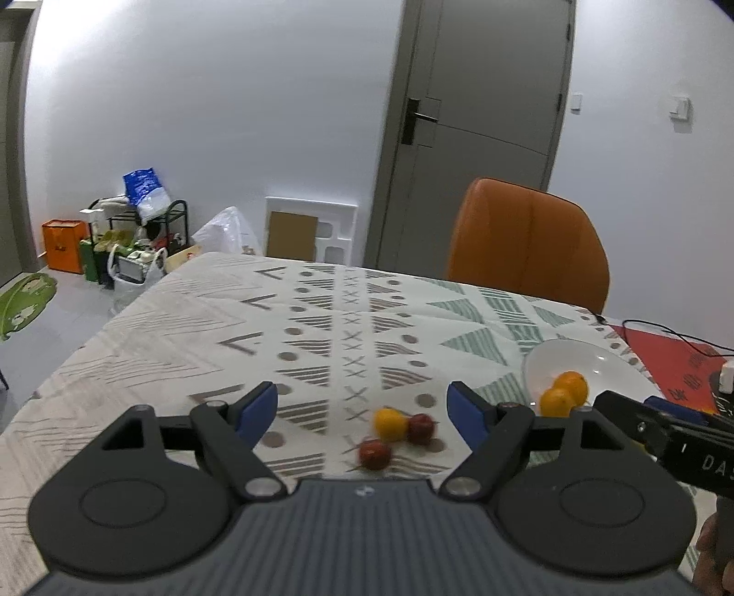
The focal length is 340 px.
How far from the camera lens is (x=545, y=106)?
4.439ft

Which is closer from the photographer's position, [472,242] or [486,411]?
[486,411]

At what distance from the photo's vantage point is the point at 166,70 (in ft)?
4.186

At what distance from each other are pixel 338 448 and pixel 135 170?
2.056m

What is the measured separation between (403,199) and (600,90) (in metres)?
1.148

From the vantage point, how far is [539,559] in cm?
3.8

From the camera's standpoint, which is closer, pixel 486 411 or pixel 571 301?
pixel 486 411

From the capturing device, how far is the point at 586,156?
1.201 meters

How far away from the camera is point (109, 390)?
232 millimetres

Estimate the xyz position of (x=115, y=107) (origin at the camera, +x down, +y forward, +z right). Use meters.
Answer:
(-1.170, 1.342, -1.464)

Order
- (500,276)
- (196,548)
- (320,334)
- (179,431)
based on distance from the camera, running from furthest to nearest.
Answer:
1. (500,276)
2. (320,334)
3. (179,431)
4. (196,548)

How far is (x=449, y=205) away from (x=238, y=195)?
1093 millimetres

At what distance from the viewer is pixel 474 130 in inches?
57.22

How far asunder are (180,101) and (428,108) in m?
1.295

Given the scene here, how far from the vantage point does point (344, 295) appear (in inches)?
17.50

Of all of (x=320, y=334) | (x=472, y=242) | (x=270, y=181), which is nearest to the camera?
(x=320, y=334)

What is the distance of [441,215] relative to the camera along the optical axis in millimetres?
1667

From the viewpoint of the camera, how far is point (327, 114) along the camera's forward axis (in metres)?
1.446

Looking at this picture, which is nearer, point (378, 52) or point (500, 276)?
point (500, 276)

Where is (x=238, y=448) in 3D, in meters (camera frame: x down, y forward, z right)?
(0.034, 0.072, -0.030)

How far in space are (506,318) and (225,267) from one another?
0.408 m

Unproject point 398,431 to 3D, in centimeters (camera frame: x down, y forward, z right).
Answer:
(9.6, 24.9, 2.6)

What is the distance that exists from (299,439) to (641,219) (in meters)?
1.284
